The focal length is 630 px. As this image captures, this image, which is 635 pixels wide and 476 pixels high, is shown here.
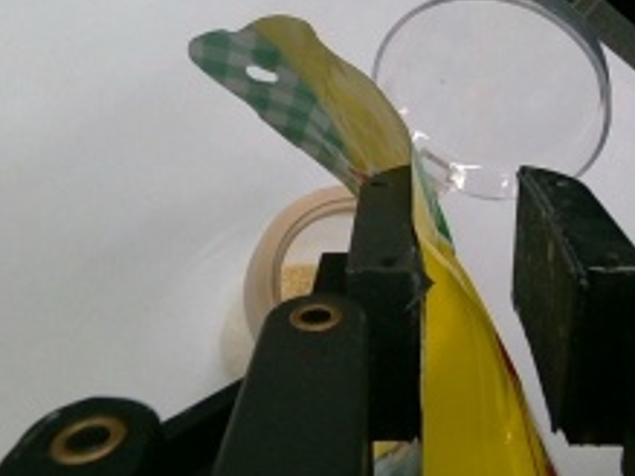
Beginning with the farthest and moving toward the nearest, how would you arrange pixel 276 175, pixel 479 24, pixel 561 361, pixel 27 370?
pixel 276 175 → pixel 27 370 → pixel 479 24 → pixel 561 361

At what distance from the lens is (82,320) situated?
290 mm

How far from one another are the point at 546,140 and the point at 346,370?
0.527 feet

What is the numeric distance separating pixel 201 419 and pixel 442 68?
6.16 inches

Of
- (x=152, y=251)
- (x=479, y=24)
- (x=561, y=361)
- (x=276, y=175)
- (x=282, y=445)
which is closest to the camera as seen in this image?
(x=282, y=445)

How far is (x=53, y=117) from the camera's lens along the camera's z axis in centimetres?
32.2

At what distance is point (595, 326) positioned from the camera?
7.8 cm

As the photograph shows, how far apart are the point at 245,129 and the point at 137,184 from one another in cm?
6.3

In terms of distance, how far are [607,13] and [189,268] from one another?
119.3 cm

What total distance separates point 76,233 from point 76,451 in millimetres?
256

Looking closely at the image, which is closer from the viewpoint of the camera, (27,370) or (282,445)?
(282,445)

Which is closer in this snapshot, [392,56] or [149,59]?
[392,56]

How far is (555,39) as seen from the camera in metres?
0.178

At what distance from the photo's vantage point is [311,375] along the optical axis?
0.066 meters

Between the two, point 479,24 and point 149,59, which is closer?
point 479,24

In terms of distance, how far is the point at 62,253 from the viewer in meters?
0.299

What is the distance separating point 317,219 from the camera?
231mm

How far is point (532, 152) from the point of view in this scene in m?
0.207

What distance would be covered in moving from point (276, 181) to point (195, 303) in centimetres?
7.7

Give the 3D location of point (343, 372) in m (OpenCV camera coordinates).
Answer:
(0.003, 0.014, 0.067)

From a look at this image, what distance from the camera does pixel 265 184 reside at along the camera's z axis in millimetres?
334

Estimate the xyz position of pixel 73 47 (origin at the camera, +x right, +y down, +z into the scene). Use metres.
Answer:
(-0.123, -0.098, 0.338)

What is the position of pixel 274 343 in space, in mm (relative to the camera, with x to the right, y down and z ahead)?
(-5, 12, 72)
